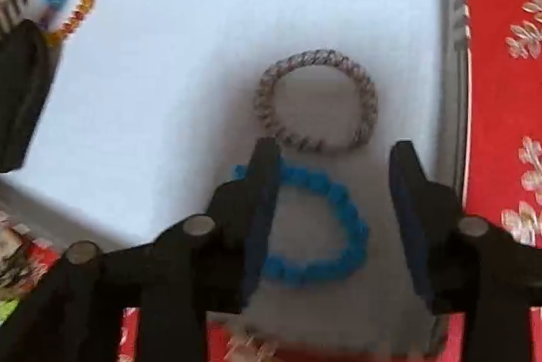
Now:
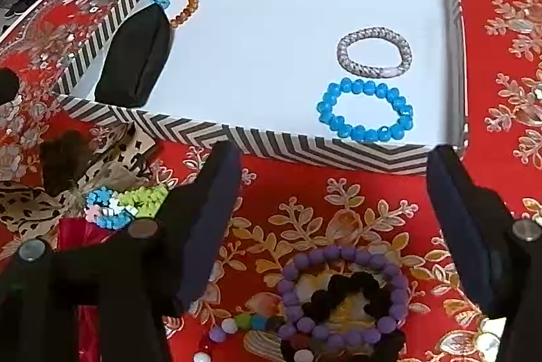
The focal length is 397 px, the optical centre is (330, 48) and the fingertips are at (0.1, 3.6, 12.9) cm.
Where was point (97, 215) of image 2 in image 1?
out of view
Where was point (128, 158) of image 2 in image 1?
out of view
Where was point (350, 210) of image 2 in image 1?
out of view
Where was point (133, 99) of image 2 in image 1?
[3, 162]
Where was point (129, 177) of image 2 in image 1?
[3, 283]
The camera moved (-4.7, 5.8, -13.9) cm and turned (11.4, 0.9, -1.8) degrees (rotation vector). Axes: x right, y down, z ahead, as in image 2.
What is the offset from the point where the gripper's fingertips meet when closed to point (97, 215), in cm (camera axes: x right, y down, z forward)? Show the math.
Match in image 1: out of view, so can't triangulate
Depth by eye ≈ 21.0 cm
Right of the camera ≈ -15.2 cm
Down from the camera ≈ 10.8 cm
Offset = (right, down, depth) - fingertips = (-15.2, 10.8, 21.0) - (0.1, 3.6, 12.9) = (-15.3, 7.2, 8.1) cm
Would closing now pinch that exact spot? no
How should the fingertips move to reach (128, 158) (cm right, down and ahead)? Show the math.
Match in image 1: out of view, so can't triangulate
Depth by eye ≈ 24.7 cm
Right of the camera ≈ -14.3 cm
Down from the camera ≈ 7.7 cm
Offset = (right, down, depth) - fingertips = (-14.3, 7.7, 24.7) - (0.1, 3.6, 12.9) = (-14.4, 4.1, 11.8) cm
Would closing now pinch that exact spot? no
